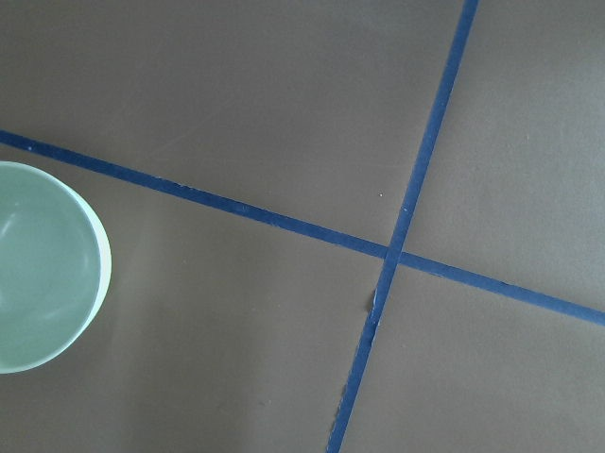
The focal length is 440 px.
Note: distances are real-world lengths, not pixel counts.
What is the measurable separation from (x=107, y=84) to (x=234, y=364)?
0.23 metres

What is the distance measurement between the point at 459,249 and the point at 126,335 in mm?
264

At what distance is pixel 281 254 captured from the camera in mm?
334

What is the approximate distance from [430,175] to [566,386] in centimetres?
19.5

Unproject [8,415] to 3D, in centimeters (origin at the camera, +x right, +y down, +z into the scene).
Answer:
(-23.0, 14.9, 33.7)

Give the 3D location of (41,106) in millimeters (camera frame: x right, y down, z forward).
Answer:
(-200, -91, 332)

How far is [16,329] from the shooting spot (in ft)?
1.05

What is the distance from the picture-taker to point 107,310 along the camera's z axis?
1.104 feet

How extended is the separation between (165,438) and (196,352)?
71 millimetres

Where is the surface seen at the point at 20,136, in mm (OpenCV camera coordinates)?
(-216, -68, 333)

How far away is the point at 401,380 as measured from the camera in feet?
1.10

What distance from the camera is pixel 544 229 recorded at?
0.33 metres

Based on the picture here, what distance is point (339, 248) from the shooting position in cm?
33.4

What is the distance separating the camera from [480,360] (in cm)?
33.6

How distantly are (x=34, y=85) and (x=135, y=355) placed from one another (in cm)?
22.0

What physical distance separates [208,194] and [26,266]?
0.484ft

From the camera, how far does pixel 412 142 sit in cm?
33.2

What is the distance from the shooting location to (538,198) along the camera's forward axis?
0.33 meters
